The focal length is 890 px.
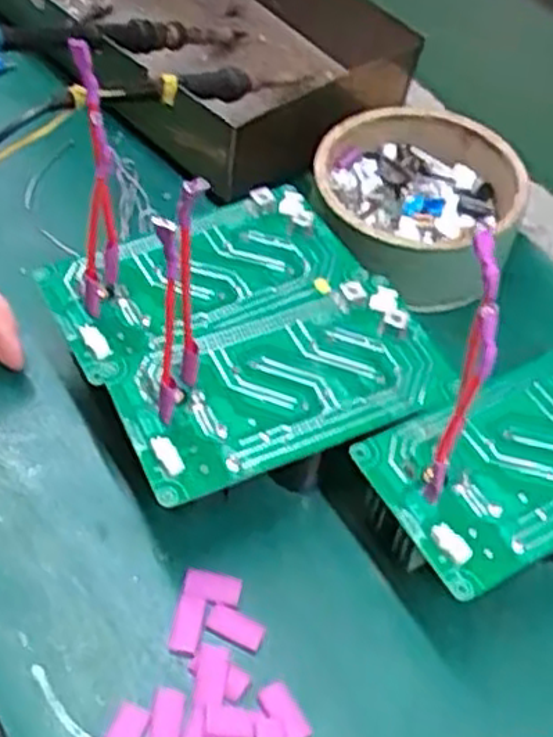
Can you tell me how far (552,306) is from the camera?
51.2 centimetres

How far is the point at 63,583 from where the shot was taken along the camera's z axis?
15.87 inches

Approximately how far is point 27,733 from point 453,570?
0.604 feet

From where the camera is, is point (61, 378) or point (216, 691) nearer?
point (216, 691)

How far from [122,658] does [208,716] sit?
0.04 meters

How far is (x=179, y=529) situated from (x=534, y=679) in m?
0.17

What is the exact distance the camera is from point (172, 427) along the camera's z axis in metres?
0.39

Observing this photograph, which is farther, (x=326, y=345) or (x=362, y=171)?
(x=362, y=171)

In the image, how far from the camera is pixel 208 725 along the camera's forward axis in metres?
0.37

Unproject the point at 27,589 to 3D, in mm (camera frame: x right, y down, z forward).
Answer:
(-113, 100, 398)

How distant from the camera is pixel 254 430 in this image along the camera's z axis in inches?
15.69

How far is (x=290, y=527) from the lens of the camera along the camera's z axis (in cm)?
42.8

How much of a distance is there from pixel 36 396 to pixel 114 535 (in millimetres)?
93

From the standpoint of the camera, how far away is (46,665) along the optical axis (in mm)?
376

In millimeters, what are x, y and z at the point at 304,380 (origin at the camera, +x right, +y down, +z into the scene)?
(13, 5, 417)

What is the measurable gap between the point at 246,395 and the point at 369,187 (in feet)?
0.64

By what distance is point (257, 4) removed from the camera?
67.6 centimetres

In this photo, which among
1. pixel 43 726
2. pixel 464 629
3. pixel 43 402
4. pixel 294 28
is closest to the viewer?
pixel 43 726

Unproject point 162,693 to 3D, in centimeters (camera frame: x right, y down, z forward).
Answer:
(-4.7, 13.5, 37.1)

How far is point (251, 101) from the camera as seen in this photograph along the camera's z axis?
633 mm

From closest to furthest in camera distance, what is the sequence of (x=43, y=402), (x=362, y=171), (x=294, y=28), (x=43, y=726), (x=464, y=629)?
(x=43, y=726)
(x=464, y=629)
(x=43, y=402)
(x=362, y=171)
(x=294, y=28)

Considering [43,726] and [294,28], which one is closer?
[43,726]

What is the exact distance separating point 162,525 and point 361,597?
100mm
